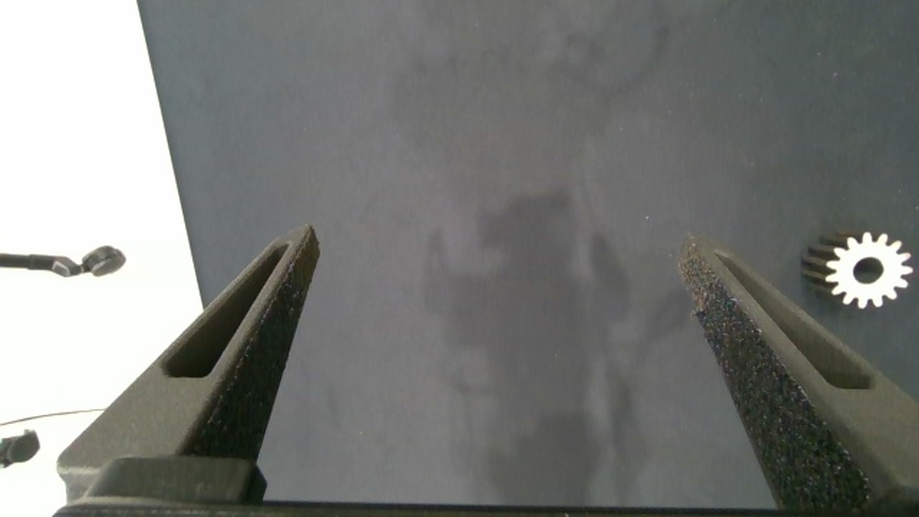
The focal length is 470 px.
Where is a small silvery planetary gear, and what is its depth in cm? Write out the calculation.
Pixel: (856, 267)
Opposite edges: (857, 234), (857, 305)
Span in pixels = 305 − 234 = 71 px
Real span ≈ 4.0 cm
Depth = focal length × real span ÷ span in pixels = 470 × 4.0 ÷ 71 = 26.5 cm
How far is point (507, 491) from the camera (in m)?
0.34
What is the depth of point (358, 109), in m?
0.31
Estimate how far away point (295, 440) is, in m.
0.36
